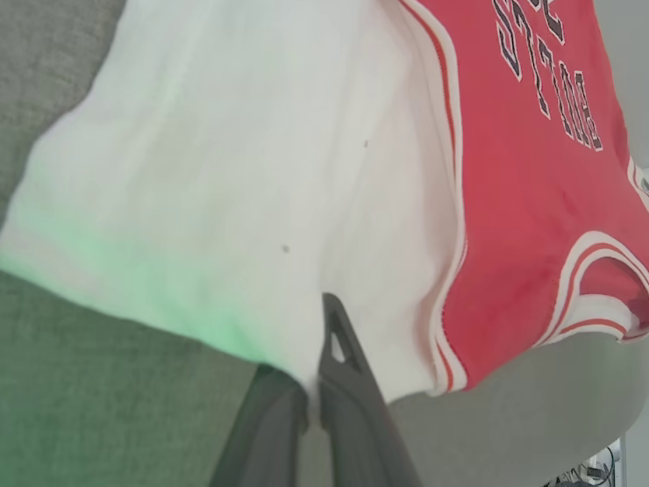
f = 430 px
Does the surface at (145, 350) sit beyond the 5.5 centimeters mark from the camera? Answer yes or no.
yes
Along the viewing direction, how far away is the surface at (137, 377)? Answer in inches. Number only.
4.2
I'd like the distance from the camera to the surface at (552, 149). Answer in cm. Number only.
24.2
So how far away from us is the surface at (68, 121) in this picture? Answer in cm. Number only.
9.3
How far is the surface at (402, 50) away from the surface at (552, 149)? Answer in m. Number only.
0.123
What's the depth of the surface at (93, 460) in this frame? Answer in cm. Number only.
10.1
